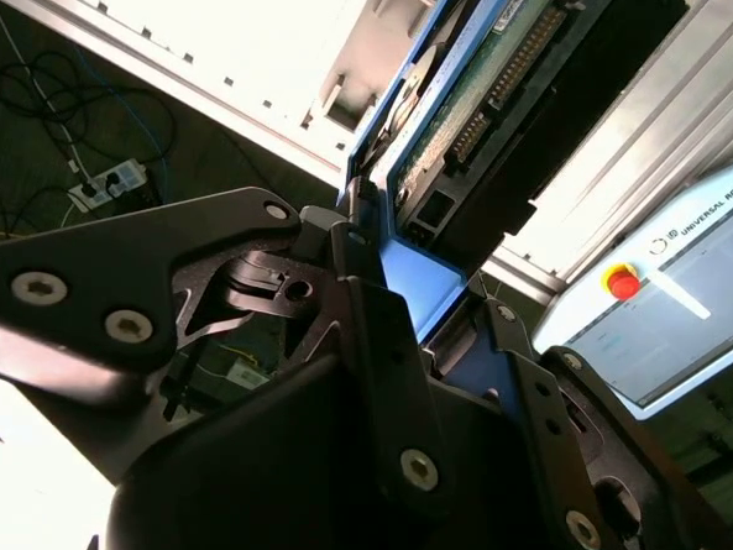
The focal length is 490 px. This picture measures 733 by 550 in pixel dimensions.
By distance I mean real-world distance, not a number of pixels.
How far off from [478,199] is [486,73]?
0.105ft

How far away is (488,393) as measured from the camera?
0.342 ft

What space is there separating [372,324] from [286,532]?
0.125 ft

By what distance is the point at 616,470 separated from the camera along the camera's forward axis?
10.1 cm

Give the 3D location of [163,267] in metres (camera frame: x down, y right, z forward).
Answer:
(-0.001, -0.033, 0.080)

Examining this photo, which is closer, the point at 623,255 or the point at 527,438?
the point at 527,438

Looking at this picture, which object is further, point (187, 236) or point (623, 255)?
point (623, 255)

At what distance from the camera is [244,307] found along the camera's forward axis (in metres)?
0.107

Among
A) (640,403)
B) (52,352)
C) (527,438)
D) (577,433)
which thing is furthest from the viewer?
(640,403)

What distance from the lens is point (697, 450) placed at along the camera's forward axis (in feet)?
6.253

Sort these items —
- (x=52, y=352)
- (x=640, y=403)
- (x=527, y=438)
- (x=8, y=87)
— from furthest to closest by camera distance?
(x=8, y=87) > (x=640, y=403) > (x=527, y=438) > (x=52, y=352)

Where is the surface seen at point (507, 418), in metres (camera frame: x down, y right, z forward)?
(0.027, 0.027, 0.094)

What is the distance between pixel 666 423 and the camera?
1.843 metres

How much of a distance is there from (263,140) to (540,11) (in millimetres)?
396

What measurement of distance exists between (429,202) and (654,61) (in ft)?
1.394

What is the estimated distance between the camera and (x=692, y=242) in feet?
1.612

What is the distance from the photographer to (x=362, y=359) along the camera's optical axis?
8.0 cm

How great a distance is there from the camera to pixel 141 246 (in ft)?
0.268

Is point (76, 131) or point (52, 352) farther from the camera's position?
point (76, 131)

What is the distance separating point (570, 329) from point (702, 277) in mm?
145

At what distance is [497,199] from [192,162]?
4.455 ft

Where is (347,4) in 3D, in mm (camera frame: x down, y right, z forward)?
(-232, -16, 411)

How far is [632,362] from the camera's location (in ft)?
1.892
